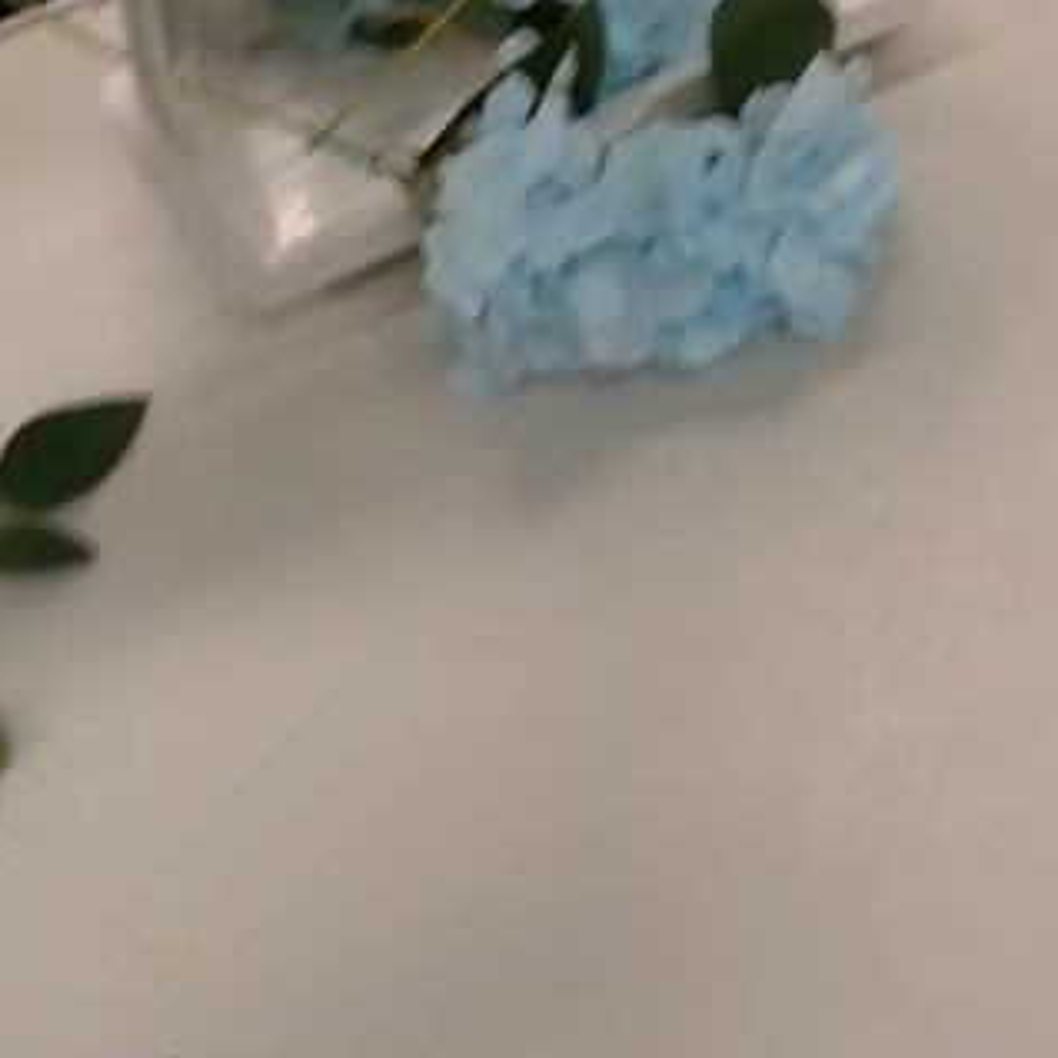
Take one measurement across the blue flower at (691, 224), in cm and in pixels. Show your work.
Actual span ≈ 18.2 cm
Opposite edges: (428, 236), (887, 216)
Apparent span = sqrt((887 - 428)^2 + (236 - 216)^2) = 459 px
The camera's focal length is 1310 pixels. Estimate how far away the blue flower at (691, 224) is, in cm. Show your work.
Distance from the camera = focal length * actual span / apparent span = 1310 * 18.2 / 459 = 51.9 cm
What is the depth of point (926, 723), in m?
0.43
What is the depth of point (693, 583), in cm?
48.8
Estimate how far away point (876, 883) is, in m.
0.41
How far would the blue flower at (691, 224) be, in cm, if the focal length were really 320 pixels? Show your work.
Distance from the camera = focal length * actual span / apparent span = 320 * 18.2 / 459 = 12.7 cm
